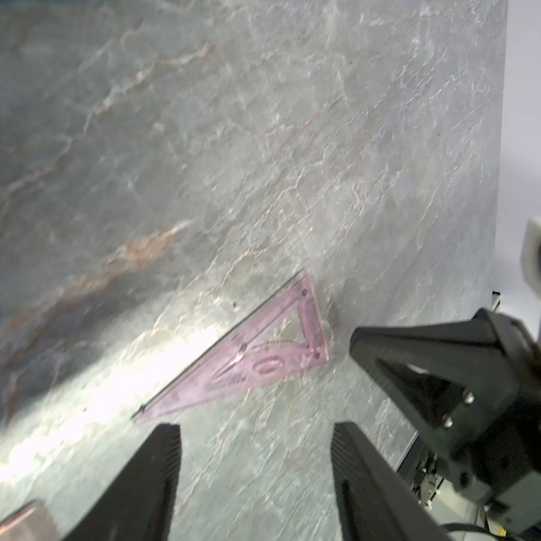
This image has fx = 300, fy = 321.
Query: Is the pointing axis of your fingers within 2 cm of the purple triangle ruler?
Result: no
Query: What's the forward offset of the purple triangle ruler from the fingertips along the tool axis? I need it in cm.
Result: 7.4 cm
